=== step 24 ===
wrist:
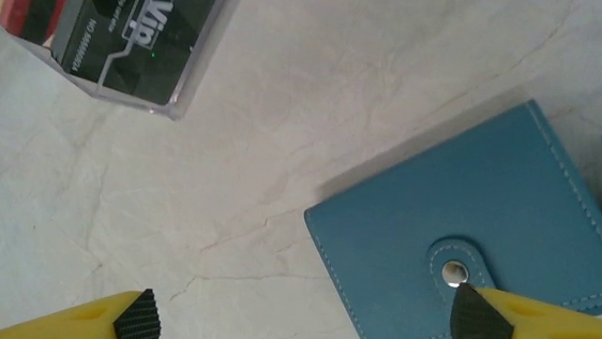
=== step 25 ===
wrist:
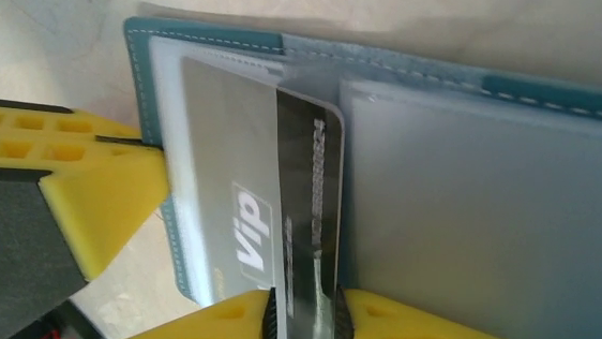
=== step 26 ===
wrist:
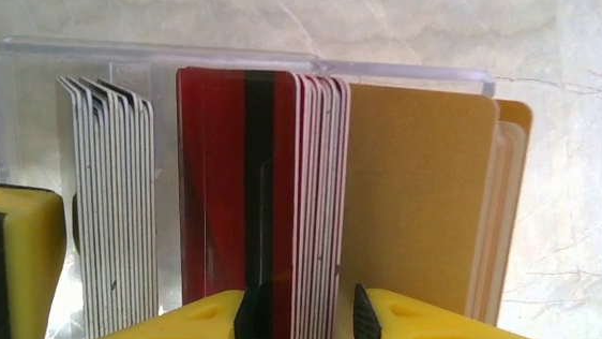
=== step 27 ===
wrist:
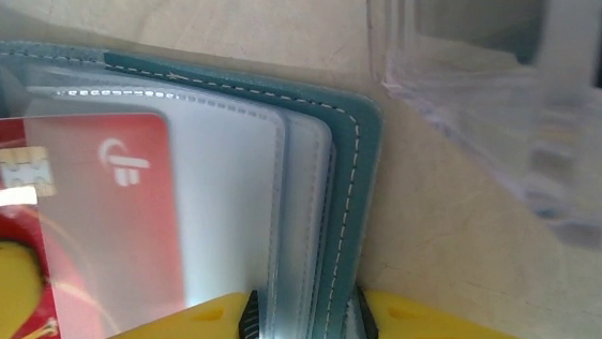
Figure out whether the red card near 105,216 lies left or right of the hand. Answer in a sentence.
Horizontally, the red card near 105,216 is offset from the gripper to the left.
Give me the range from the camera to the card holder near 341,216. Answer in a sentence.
The camera sees the card holder near 341,216 at a depth of 7.9 centimeters.
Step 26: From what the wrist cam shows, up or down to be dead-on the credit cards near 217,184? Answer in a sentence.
As shown by the wrist cam, the gripper reaches the credit cards near 217,184 in aim by moving up.
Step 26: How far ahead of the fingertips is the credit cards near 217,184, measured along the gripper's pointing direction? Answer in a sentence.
The credit cards near 217,184 lies ahead of the gripper tips, along the gripper axis, by 1.0 centimeters.
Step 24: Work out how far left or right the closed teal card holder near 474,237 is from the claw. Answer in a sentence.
Seen from the wrist camera, the closed teal card holder near 474,237 is offset from the fingertips by 6.5 centimeters to the right.
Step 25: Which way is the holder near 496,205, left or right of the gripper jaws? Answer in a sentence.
To grasp the holder near 496,205, the jaws have to slide right.
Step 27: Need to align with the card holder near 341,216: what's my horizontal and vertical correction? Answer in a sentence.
The horizontal and vertical correction to target the card holder near 341,216 is 0.7 centimeters to the right and 2.7 centimeters up.
